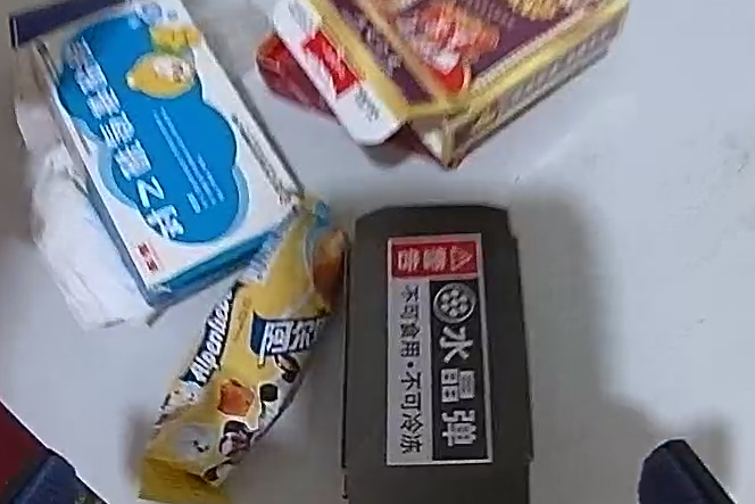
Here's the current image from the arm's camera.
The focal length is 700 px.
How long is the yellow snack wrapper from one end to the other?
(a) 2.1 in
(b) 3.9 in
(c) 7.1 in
(b)
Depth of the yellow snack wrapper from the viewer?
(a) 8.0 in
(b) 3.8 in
(a)
